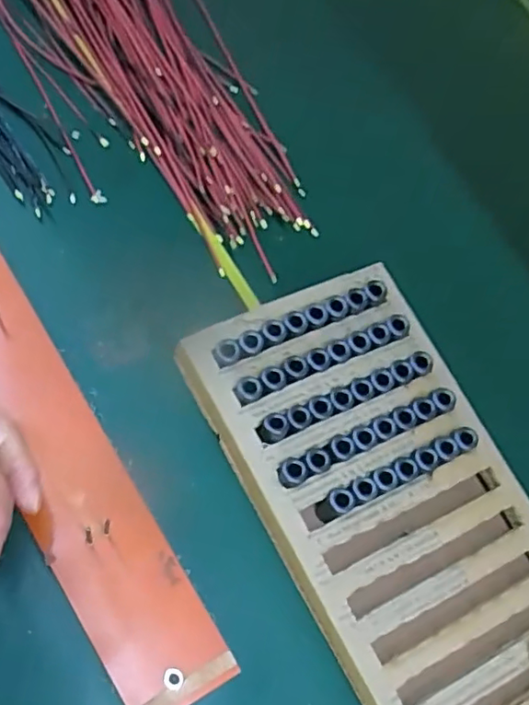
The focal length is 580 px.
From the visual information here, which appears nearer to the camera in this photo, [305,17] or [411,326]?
[411,326]

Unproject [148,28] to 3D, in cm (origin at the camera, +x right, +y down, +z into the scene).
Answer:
(-10.3, -25.8, 55.7)

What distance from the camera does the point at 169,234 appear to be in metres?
0.485

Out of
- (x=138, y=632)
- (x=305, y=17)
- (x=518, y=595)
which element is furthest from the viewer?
(x=305, y=17)

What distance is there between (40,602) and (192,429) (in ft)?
0.517

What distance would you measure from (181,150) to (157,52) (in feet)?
0.320

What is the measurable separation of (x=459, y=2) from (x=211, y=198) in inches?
21.95

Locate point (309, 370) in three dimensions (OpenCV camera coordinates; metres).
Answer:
(0.029, 0.017, 0.417)

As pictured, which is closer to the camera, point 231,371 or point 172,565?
point 172,565

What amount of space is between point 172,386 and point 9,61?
305 mm

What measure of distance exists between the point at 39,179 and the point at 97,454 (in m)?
0.224

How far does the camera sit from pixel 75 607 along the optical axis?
1.056 ft

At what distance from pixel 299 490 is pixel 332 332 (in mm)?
122

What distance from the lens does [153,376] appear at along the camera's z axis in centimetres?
42.3

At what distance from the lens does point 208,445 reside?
407mm

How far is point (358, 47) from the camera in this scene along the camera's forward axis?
995 millimetres

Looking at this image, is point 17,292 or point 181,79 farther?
point 181,79

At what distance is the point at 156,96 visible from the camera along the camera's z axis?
0.531 m

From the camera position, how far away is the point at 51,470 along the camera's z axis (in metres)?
0.356

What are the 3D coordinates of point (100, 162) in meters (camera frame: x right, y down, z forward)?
(-0.133, -0.143, 0.496)

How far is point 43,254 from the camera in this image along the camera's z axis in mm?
440

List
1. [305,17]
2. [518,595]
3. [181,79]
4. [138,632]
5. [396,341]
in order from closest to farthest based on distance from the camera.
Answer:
[138,632]
[518,595]
[396,341]
[181,79]
[305,17]

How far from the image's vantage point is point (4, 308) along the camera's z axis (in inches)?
15.69
